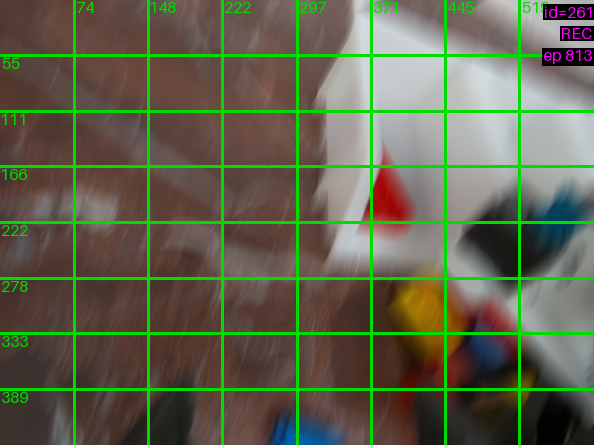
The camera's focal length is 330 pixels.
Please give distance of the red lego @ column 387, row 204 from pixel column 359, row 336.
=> 4 inches
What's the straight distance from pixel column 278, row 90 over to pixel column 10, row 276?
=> 9 inches
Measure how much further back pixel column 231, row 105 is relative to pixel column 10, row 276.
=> 4 inches
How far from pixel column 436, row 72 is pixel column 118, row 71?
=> 10 inches
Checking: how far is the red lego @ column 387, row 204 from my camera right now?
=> 10 inches
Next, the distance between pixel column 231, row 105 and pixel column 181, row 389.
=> 9 inches
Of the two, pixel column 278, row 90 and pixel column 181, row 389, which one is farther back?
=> Pixel column 278, row 90
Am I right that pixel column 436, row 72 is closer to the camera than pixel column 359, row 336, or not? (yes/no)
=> No
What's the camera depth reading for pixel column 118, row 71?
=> 10 inches
